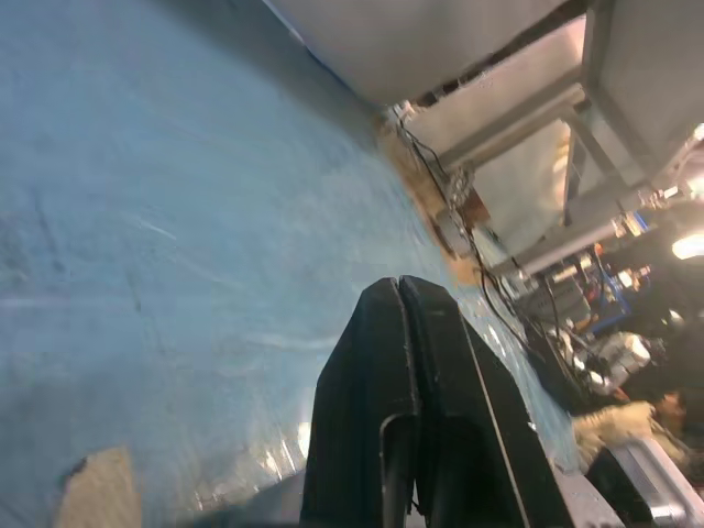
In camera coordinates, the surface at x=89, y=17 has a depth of 218 millimetres.
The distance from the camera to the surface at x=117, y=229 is 161 millimetres.
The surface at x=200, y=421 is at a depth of 146 millimetres.
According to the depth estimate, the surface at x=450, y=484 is 62 millimetres from the camera.
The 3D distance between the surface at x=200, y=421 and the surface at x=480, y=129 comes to 828 millimetres.
